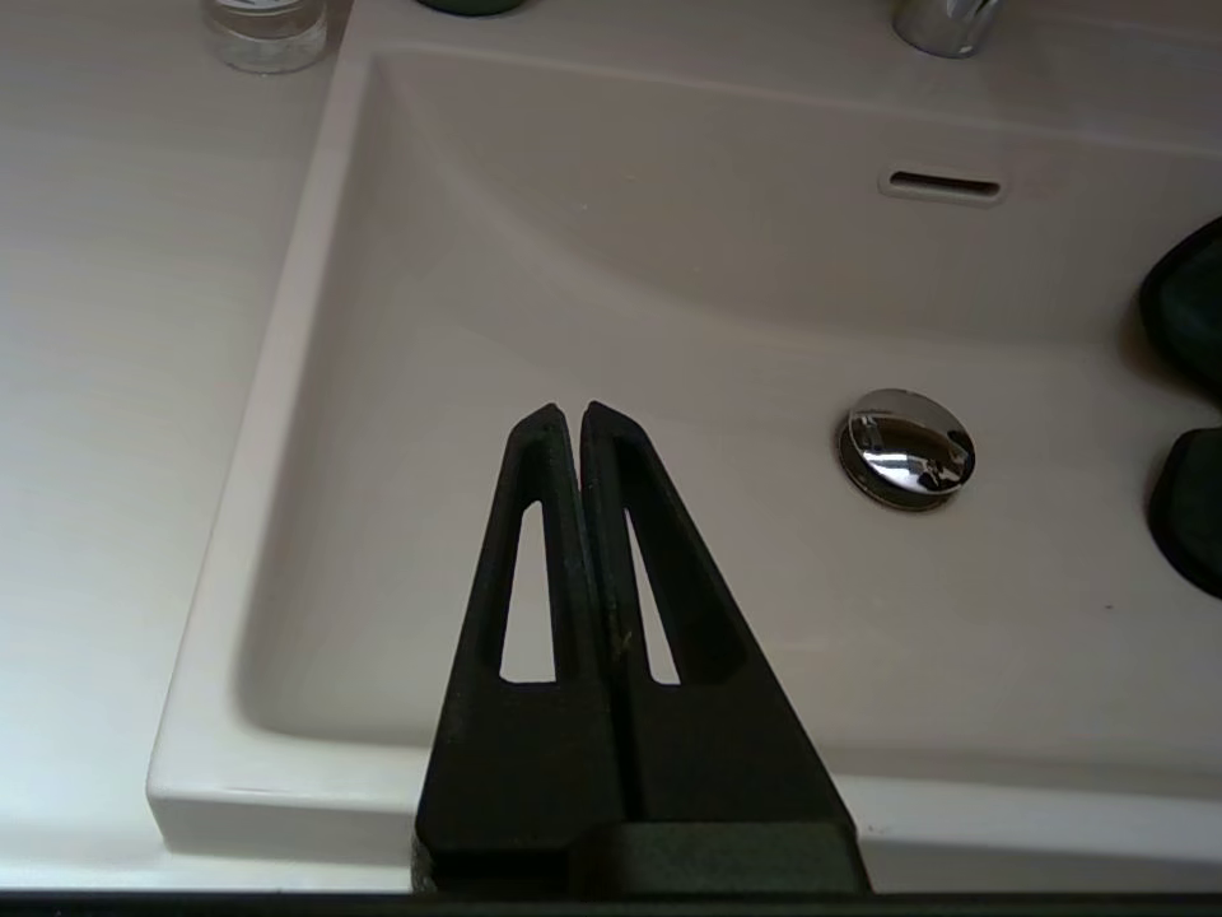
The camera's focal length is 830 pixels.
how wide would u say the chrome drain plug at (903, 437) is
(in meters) 0.066
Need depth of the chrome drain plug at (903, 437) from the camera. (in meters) 0.431
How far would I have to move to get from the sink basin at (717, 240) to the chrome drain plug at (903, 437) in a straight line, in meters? 0.143
